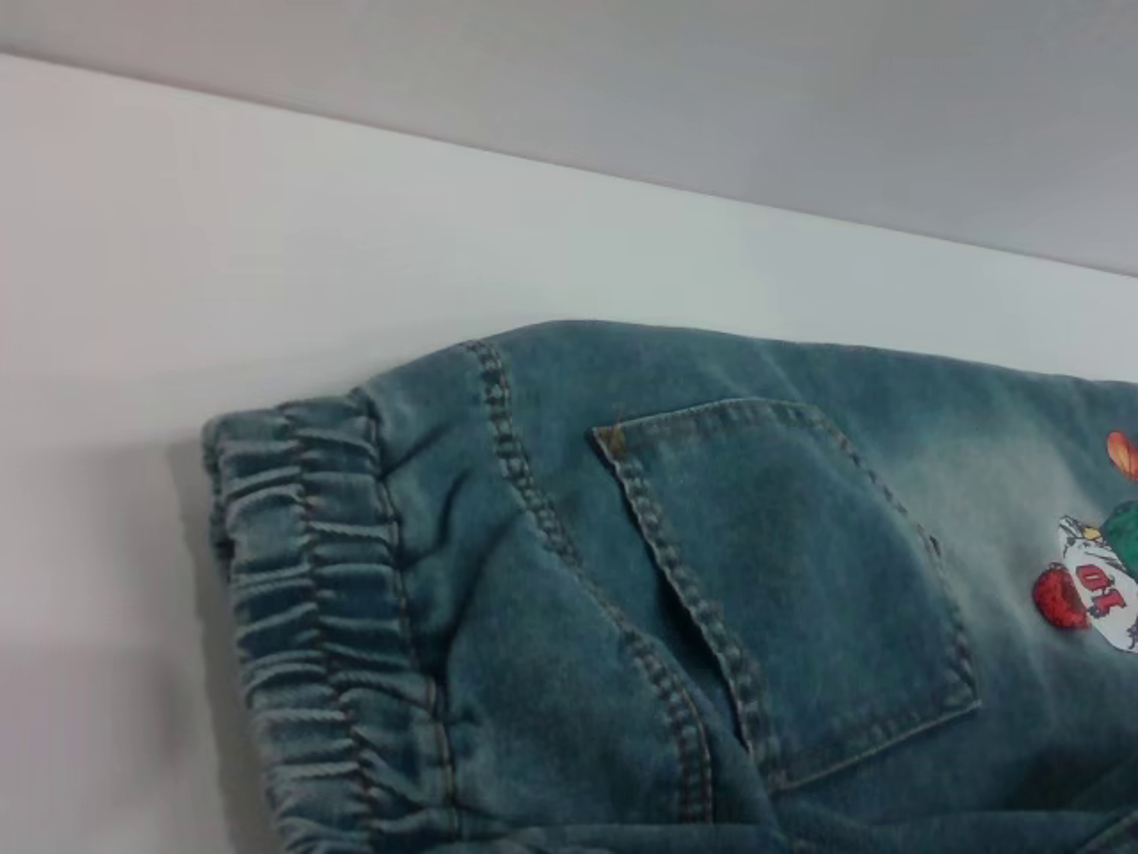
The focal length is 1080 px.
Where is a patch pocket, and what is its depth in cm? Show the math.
Location: (804, 573)
Edge pixels: (722, 402), (888, 744)
Size in the image = sqrt((888 - 722)^2 + (744 - 402)^2) = 380 px
Real size: about 11.9 cm
Depth = focal length * real size / size in the image = 1080 * 11.9 / 380 = 33.8 cm
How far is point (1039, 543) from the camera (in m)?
0.425
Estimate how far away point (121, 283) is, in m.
0.294
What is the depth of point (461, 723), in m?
0.250
